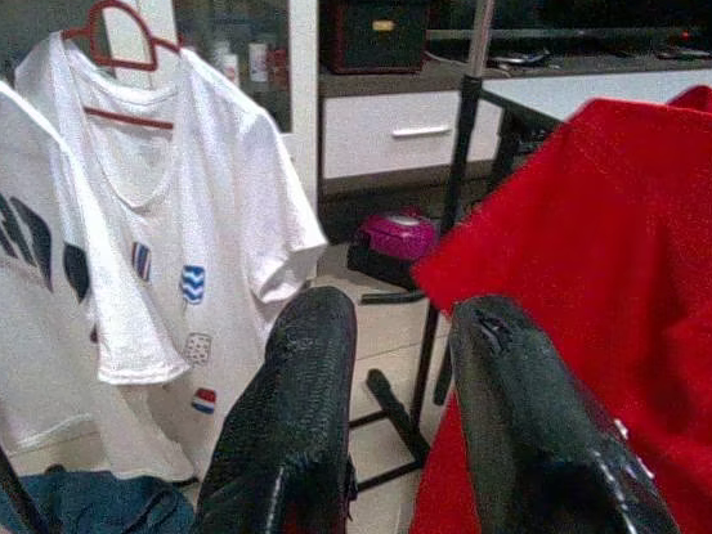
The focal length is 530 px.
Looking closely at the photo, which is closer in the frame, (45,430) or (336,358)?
(336,358)

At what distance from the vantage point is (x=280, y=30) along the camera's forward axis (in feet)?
3.608

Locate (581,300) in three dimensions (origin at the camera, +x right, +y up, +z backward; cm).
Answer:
(16.2, -2.4, -37.3)

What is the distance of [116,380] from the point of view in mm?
485

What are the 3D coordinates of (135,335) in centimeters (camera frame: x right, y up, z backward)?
(-20.6, -6.4, -49.2)

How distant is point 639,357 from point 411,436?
0.801 m

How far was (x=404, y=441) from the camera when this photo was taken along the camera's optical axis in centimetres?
108.7

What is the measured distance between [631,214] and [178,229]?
17.54 inches

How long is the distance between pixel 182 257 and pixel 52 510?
56.5cm

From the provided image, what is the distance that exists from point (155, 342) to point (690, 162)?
455 millimetres

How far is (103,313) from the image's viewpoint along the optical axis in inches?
19.14

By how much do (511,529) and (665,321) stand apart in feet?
1.041

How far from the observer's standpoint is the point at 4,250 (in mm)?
529

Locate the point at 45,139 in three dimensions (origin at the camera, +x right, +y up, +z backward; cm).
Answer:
(-25.8, 10.6, -43.7)

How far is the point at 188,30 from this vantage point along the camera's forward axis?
3.389ft

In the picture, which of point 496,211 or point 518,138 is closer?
point 496,211

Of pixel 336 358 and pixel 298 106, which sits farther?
pixel 298 106

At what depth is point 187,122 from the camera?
52.1cm

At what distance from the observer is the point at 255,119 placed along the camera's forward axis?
1.619 ft

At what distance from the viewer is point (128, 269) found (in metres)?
0.482

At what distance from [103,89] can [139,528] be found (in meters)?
0.685

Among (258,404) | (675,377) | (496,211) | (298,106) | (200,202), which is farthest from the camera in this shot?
(298,106)

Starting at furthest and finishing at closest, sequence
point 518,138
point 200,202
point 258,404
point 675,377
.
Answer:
1. point 518,138
2. point 200,202
3. point 675,377
4. point 258,404
